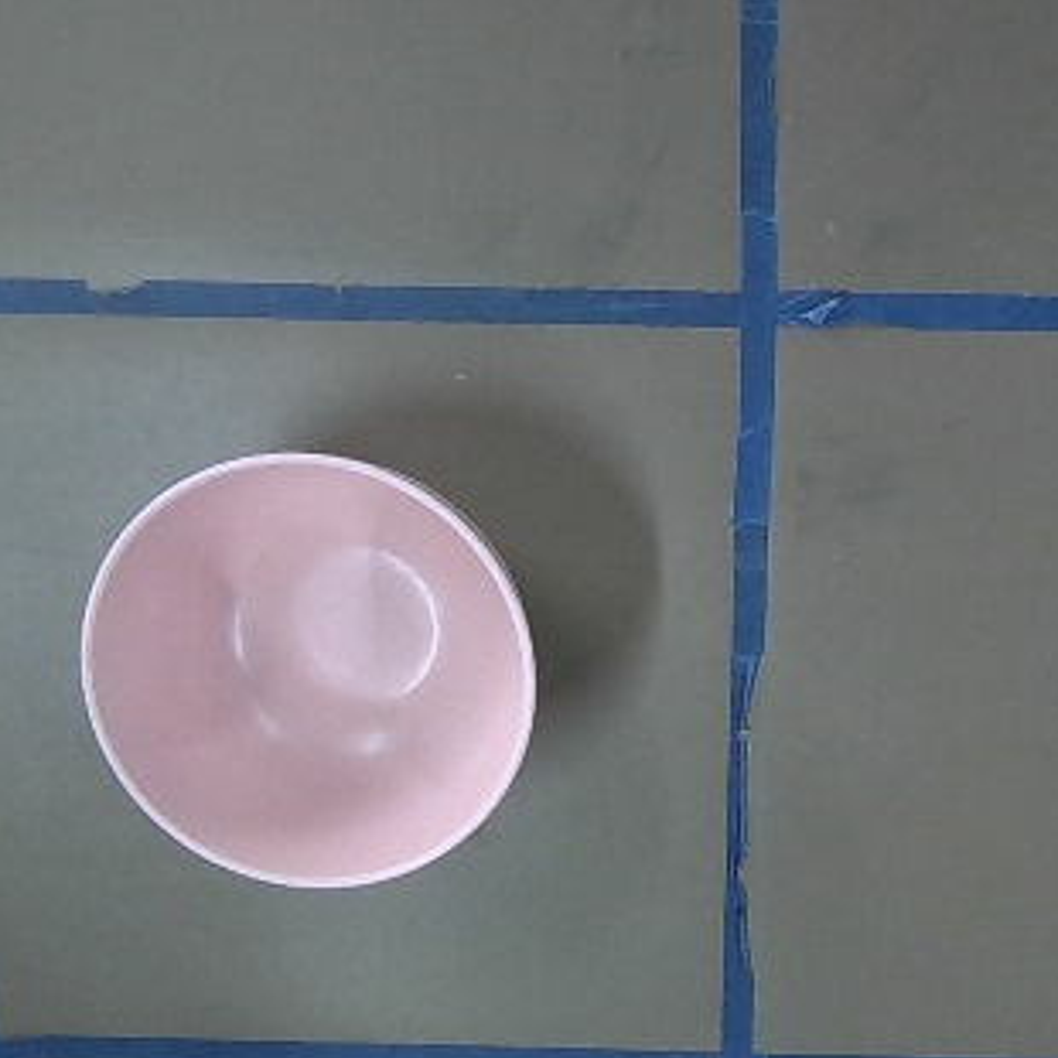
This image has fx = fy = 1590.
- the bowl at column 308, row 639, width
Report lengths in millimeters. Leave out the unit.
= 117
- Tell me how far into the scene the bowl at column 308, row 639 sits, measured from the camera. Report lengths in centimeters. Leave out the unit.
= 46
